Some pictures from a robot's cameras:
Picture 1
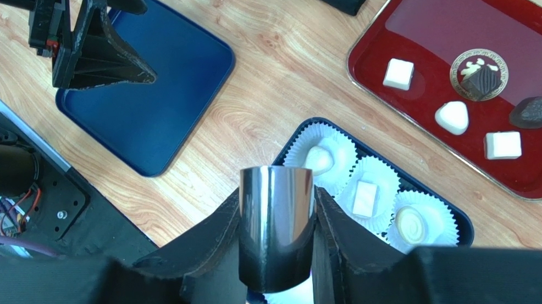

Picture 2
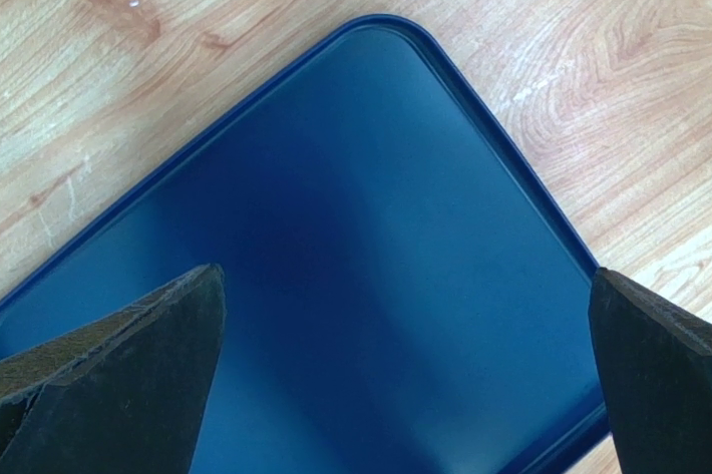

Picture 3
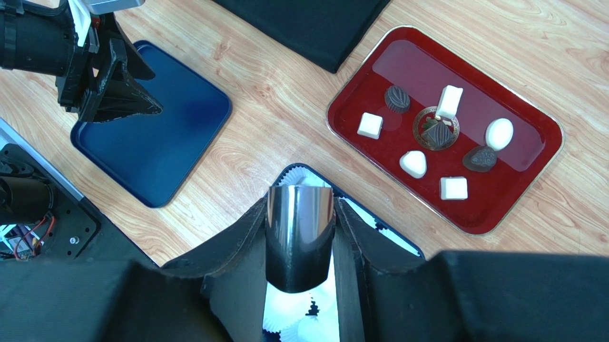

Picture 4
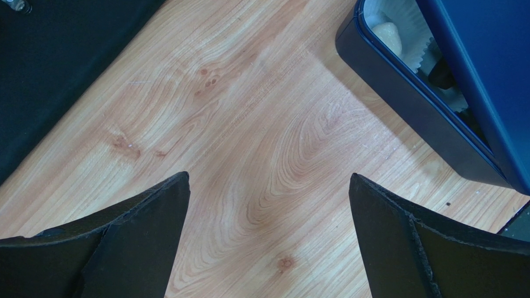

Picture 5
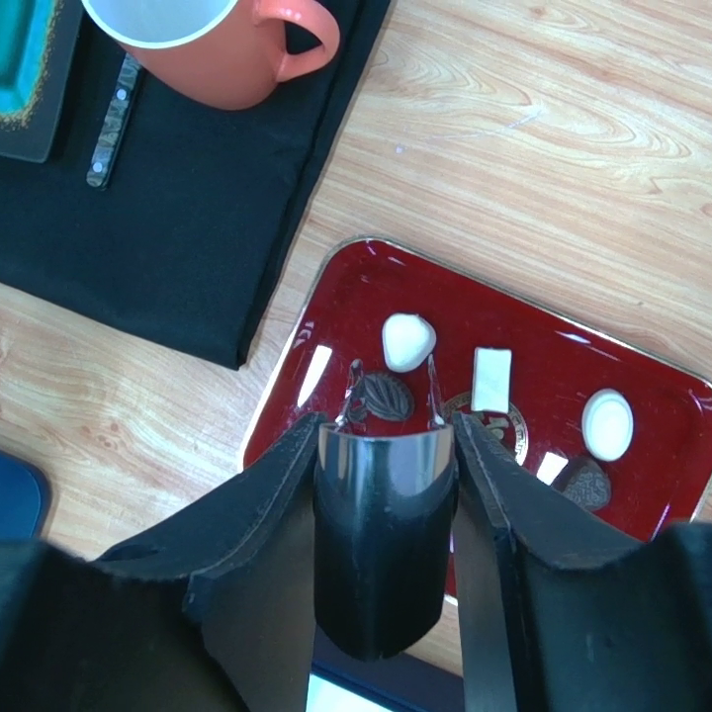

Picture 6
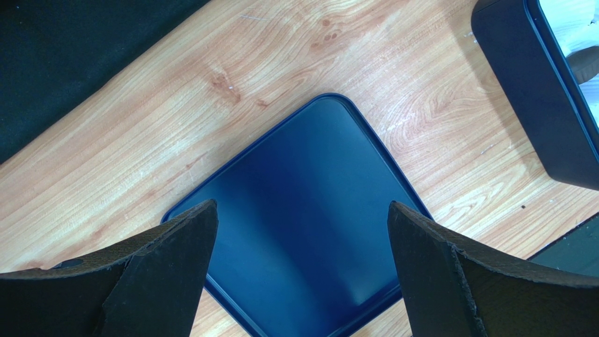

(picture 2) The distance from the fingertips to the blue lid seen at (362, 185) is eight centimetres.
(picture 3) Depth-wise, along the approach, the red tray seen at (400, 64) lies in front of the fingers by twenty-seven centimetres.
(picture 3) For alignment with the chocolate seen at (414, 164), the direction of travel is right.
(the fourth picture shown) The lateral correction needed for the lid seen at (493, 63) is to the right.
